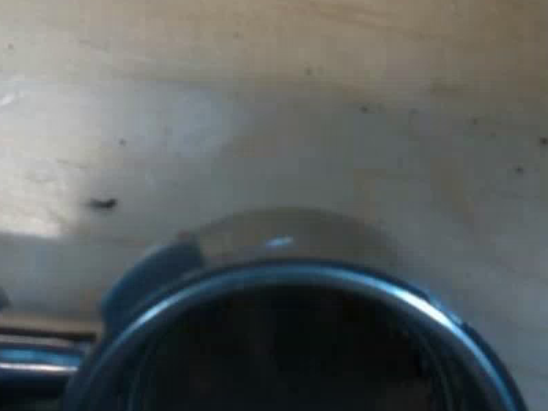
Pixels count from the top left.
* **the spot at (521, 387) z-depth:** 134 millimeters.
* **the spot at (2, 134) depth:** 130 millimeters.
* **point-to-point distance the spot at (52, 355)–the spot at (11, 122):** 38 millimeters.
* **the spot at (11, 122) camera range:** 130 millimeters.
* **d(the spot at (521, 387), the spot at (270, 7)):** 71 millimeters.
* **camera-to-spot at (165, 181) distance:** 130 millimeters.
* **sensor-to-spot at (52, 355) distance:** 116 millimeters.
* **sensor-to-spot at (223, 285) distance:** 96 millimeters.
